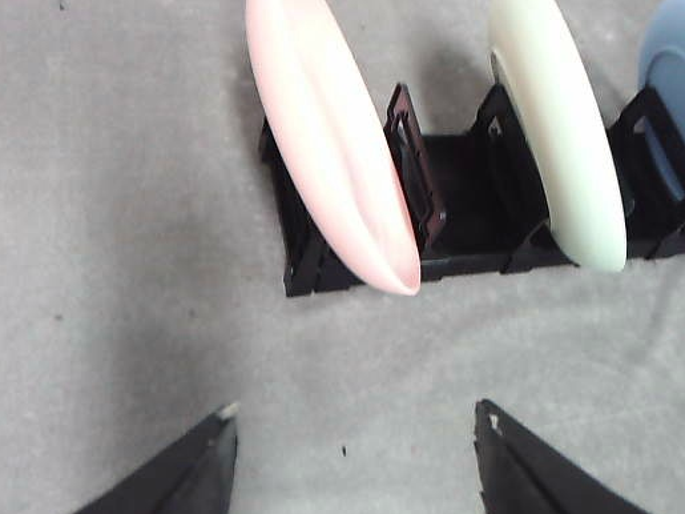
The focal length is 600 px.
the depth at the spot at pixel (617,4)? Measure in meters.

~0.635 meters

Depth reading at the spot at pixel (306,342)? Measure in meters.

~0.379 meters

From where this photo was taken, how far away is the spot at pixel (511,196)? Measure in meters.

~0.435 meters

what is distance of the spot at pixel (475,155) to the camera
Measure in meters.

~0.469 meters

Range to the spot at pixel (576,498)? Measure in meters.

~0.082 meters

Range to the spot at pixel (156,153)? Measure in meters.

~0.419 meters

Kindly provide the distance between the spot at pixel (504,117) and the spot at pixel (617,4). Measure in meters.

~0.324 meters

